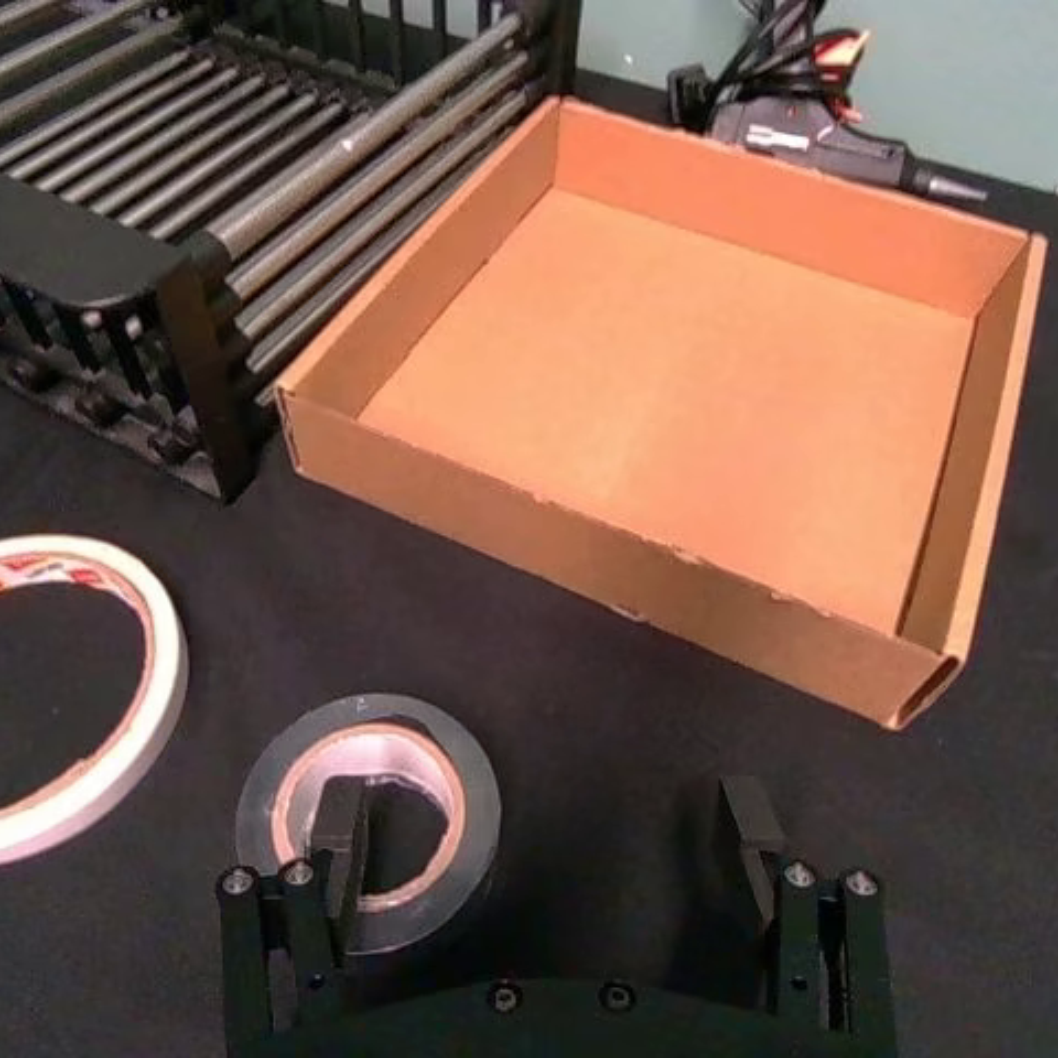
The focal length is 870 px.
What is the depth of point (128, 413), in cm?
29.1
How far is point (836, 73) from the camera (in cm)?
37.2
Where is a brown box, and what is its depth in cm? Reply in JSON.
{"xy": [699, 380], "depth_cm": 32.0}
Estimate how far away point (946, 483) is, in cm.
28.4
